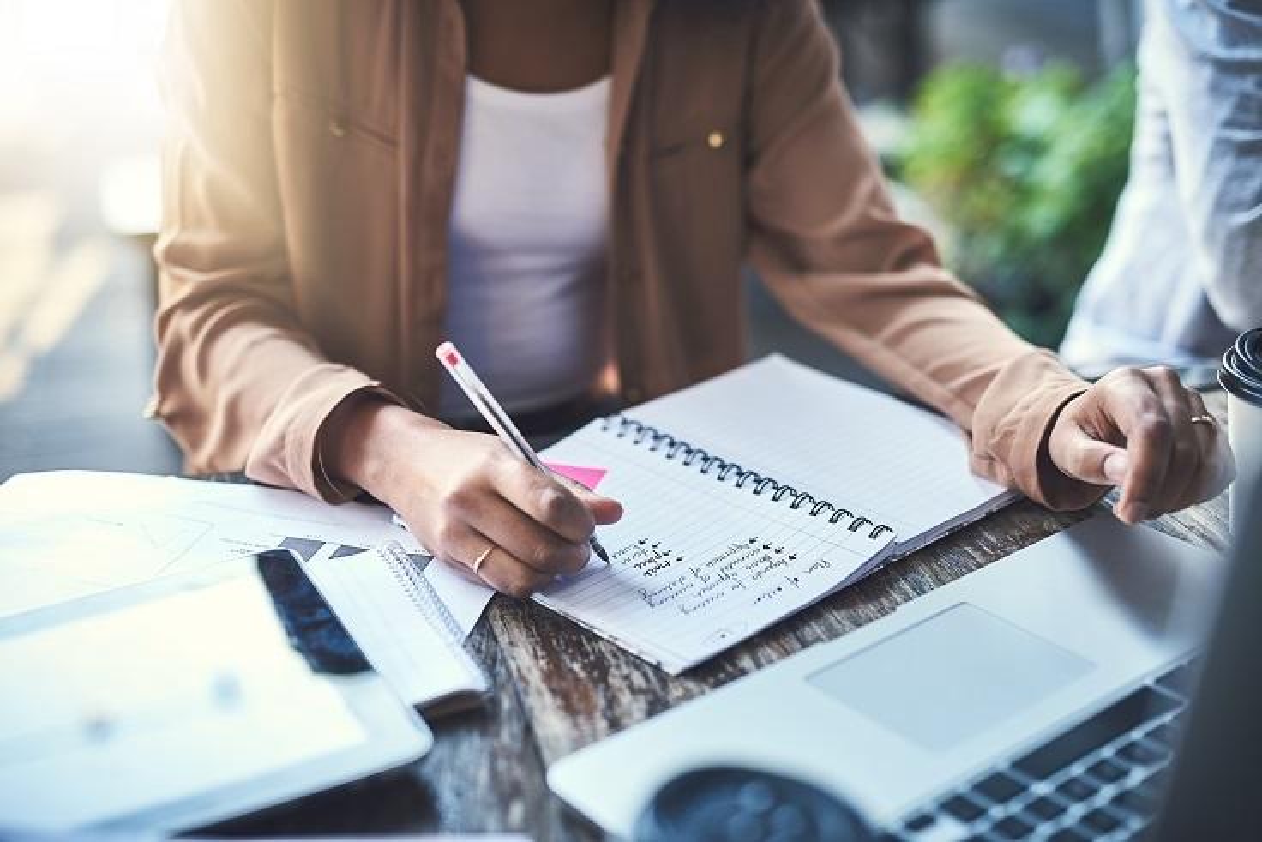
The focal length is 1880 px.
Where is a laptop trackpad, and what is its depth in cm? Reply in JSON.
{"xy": [949, 676], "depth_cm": 81.4}
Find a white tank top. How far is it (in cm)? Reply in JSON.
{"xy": [528, 246], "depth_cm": 125.1}
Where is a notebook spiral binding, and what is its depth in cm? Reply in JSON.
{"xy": [738, 474], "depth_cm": 98.9}
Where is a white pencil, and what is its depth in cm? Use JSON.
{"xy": [496, 415], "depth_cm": 90.8}
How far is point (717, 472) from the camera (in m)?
0.99
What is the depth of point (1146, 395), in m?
0.92
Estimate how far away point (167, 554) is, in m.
0.93
